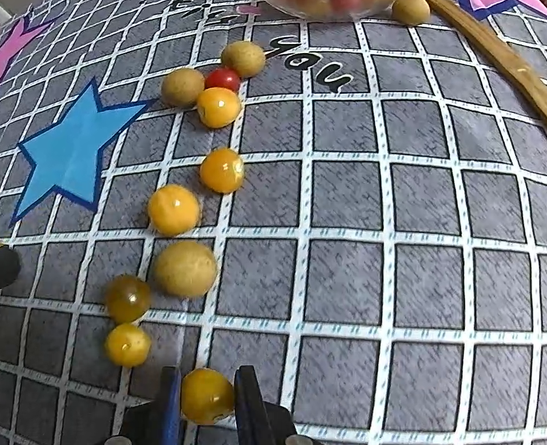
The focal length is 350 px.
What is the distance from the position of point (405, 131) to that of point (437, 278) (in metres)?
0.079

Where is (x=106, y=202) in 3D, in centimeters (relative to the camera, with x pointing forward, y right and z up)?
(18.9, -9.6, 1.4)

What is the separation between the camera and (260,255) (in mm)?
159

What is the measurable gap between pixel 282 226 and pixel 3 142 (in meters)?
0.270

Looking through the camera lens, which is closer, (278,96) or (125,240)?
(125,240)

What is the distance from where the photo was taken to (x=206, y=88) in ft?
0.640

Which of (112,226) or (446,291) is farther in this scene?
(112,226)

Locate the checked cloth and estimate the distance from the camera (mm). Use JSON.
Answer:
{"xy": [442, 243], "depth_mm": 147}

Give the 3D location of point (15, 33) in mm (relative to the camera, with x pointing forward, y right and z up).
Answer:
(377, -364, 322)

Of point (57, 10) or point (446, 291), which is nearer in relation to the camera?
point (446, 291)

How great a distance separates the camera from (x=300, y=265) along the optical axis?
0.154 meters

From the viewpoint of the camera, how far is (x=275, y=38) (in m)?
0.221

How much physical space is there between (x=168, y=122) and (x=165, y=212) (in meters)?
0.078

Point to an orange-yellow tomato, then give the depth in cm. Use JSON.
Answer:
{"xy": [207, 395], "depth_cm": 10.3}

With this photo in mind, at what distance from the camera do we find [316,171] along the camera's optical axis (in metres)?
0.172

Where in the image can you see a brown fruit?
(411, 7)

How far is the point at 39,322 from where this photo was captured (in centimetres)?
16.3

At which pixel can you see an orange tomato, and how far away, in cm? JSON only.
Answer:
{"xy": [173, 210], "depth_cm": 15.6}

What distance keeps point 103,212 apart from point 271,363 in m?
0.127

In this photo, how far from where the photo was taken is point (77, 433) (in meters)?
0.133

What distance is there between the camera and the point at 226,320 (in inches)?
5.84
